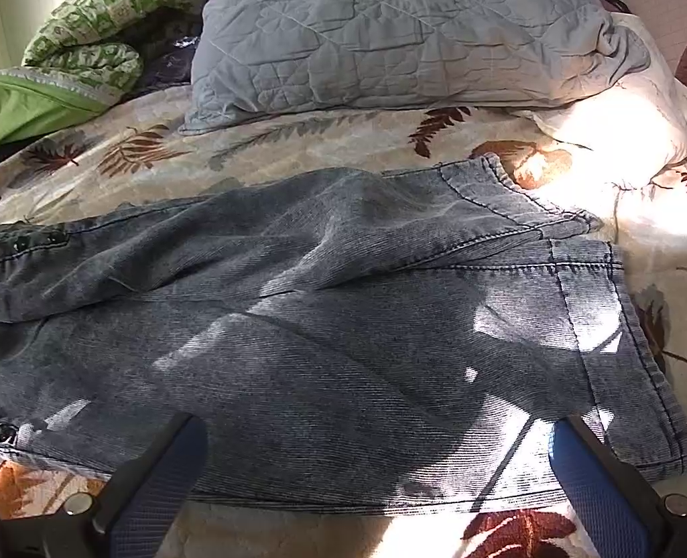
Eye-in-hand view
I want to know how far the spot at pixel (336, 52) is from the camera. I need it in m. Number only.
0.459
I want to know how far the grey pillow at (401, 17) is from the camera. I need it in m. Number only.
0.444
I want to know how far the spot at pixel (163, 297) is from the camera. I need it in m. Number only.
0.274
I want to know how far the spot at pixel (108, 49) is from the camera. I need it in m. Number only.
0.541
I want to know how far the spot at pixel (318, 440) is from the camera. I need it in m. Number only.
0.195
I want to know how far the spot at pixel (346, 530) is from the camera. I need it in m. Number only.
0.167
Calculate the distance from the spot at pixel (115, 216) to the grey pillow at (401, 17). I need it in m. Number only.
0.406
